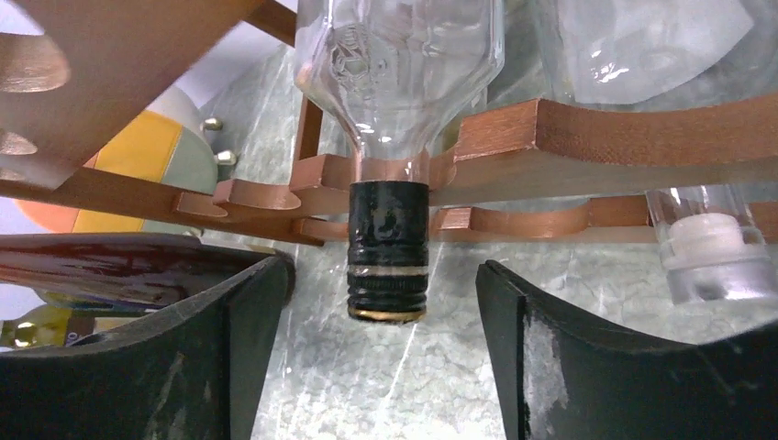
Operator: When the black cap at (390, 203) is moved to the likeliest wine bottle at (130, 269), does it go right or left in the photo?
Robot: left
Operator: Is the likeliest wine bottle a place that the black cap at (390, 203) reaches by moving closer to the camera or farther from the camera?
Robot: farther
